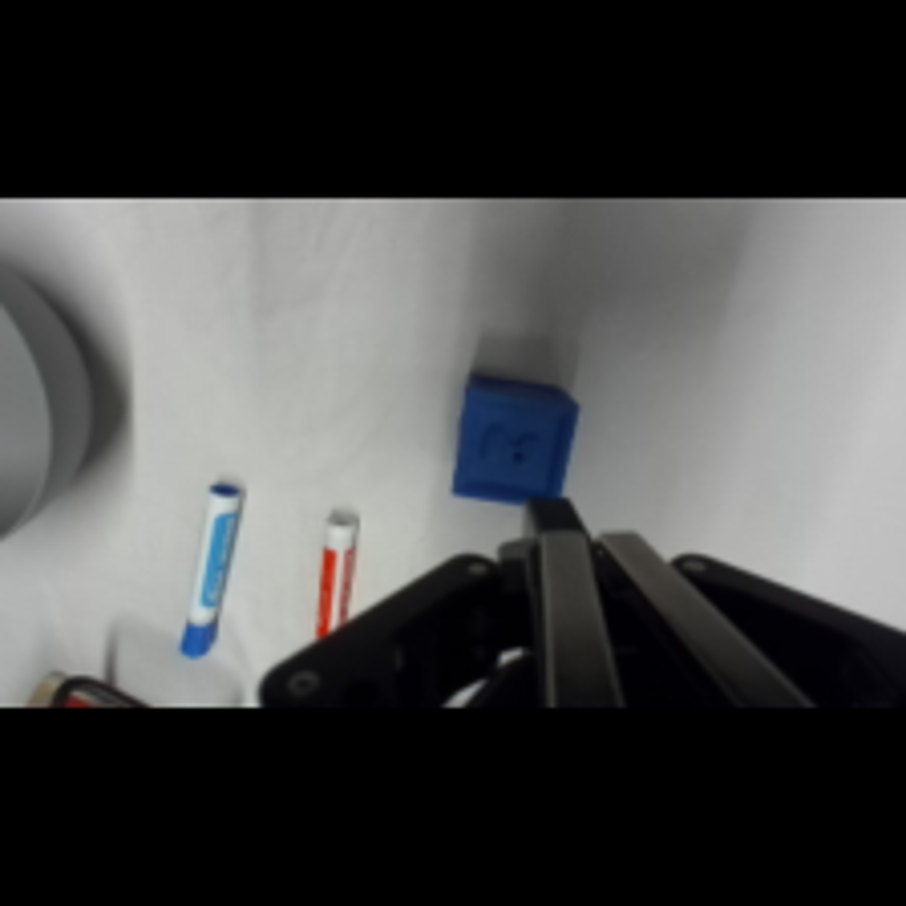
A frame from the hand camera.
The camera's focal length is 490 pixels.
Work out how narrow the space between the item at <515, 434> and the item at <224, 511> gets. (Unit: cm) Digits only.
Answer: 13.4
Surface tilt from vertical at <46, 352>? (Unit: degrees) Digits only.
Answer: 17
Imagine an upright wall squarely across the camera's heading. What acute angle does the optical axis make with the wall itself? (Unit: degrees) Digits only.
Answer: 15
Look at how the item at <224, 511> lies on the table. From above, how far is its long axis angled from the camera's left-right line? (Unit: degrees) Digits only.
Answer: 73
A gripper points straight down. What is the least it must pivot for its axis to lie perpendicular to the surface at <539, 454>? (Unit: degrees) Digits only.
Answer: 1
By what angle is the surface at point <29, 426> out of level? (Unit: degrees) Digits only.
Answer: 1
